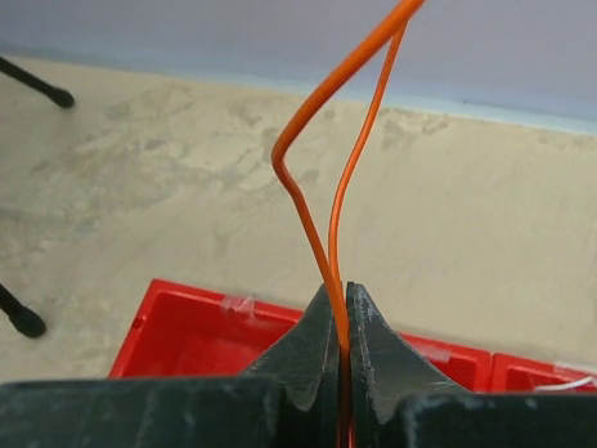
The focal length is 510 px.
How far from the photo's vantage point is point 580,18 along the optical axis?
0.43 metres

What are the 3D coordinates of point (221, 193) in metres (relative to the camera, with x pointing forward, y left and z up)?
(0.500, 0.073, 0.029)

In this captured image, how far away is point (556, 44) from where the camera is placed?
18.17 inches

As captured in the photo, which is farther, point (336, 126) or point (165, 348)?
point (336, 126)

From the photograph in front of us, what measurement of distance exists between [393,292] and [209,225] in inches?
7.15

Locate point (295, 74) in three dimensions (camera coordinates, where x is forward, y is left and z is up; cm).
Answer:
(57.0, 0.3, 16.7)

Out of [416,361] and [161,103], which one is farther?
[161,103]

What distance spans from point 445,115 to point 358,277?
0.21 meters

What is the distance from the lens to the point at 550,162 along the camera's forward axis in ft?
1.58

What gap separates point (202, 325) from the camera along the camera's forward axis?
40.3 cm

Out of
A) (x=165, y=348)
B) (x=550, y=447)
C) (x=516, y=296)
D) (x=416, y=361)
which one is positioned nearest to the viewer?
(x=550, y=447)

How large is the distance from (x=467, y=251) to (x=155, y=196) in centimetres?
30.1

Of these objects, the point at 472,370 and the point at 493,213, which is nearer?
the point at 472,370

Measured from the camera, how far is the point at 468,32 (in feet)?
1.57

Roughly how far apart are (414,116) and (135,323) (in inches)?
13.53

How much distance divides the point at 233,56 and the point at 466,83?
0.847 ft

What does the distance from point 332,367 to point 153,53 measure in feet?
1.93

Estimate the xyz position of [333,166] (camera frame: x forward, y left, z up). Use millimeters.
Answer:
(505, -36, 57)

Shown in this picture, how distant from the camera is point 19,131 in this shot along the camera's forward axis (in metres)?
0.57

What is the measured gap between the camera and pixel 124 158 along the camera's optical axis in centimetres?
53.4

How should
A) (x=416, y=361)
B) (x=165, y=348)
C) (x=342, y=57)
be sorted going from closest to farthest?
1. (x=416, y=361)
2. (x=165, y=348)
3. (x=342, y=57)

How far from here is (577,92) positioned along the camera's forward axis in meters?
0.50

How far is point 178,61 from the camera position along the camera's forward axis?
1.958ft
